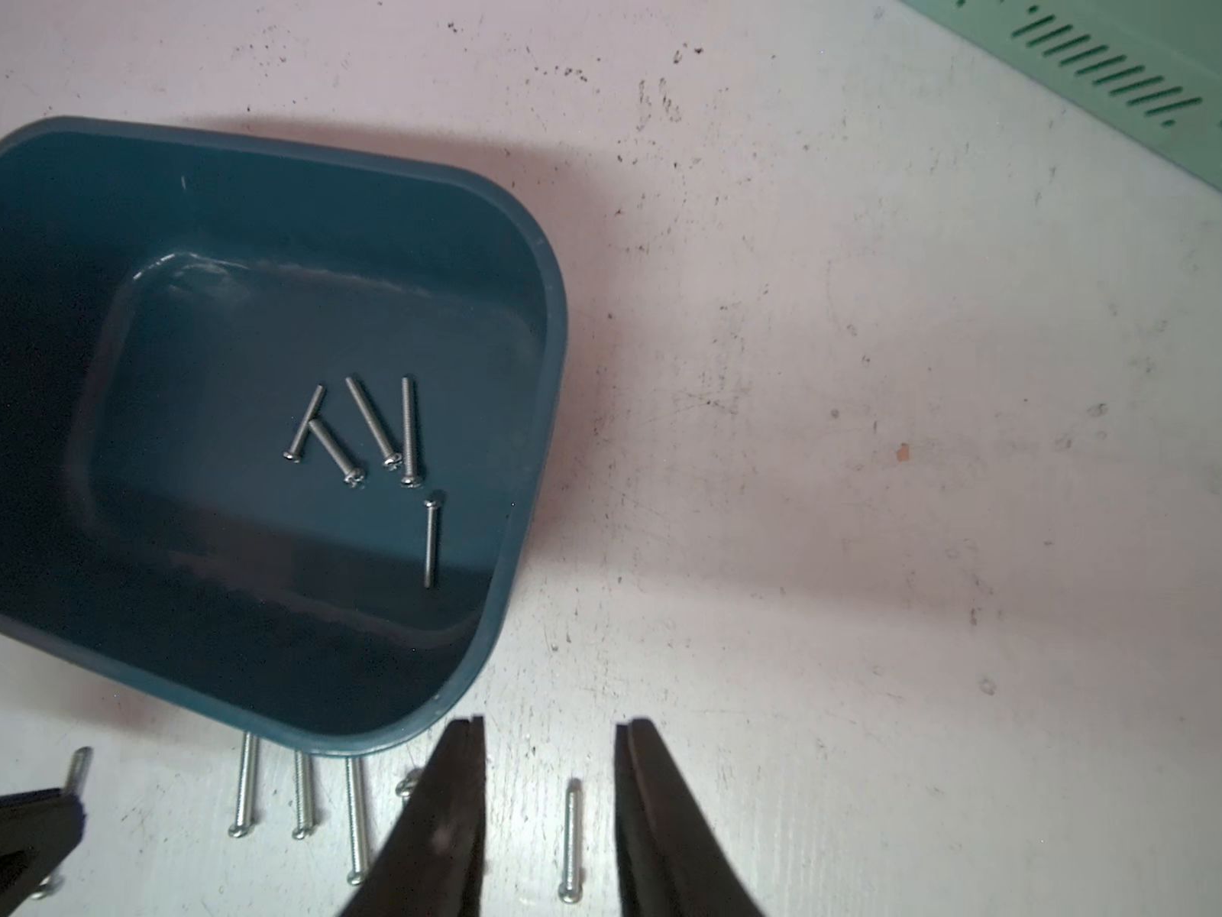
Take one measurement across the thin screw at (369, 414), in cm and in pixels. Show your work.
Real size ~ 4.5 cm
Edge pixels: (350, 376), (396, 468)
Apparent size = sqrt((396 - 350)**2 + (468 - 376)**2) = 103 px
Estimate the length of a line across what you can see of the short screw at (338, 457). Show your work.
Real size ~ 3.5 cm
Edge pixels: (308, 423), (360, 481)
Apparent size = sqrt((360 - 308)**2 + (481 - 423)**2) = 78 px
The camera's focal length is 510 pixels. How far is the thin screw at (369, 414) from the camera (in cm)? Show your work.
Distance = focal length * real size / apparent size = 510 * 4.5 / 103 = 22.3 cm
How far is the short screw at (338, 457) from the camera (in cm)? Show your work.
Distance = focal length * real size / apparent size = 510 * 3.5 / 78 = 22.9 cm
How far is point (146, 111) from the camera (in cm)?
26.7
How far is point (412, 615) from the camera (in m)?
0.206
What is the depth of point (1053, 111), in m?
0.196
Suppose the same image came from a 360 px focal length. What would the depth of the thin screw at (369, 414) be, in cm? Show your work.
Distance = focal length * real size / apparent size = 360 * 4.5 / 103 = 15.7 cm
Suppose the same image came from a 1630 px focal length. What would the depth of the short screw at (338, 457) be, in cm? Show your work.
Distance = focal length * real size / apparent size = 1630 * 3.5 / 78 = 73.1 cm
